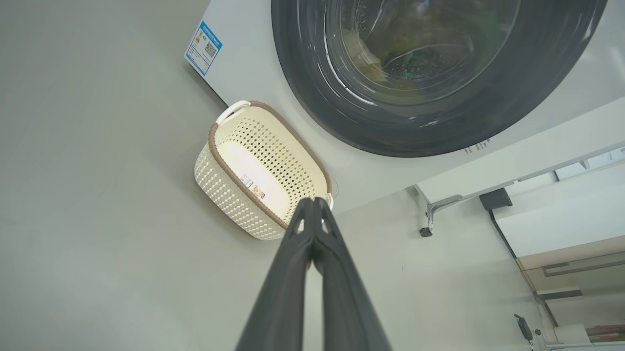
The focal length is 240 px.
Of the spot at (x=70, y=39) and the spot at (x=46, y=224), which one is farther from the camera?
1. the spot at (x=70, y=39)
2. the spot at (x=46, y=224)
1
Find the depth of the spot at (x=349, y=204).
1. 25.5 inches
2. 55.4 inches
1
Check whether the spot at (x=354, y=158) lies at a greater depth than the spot at (x=443, y=82).
1. Yes
2. No
1
Does the camera see the spot at (x=265, y=220) at a greater distance than the spot at (x=508, y=214)?
1. Yes
2. No
2
If you stretched a string from the spot at (x=508, y=214) straight to the spot at (x=349, y=204), how long would it be?
1. 284.4 inches
2. 135.8 inches
2
Distance from the spot at (x=354, y=158) to the spot at (x=265, y=220)?
1. 9.9 inches
2. 5.8 inches
3. 3.4 inches
4. 2.0 inches
1
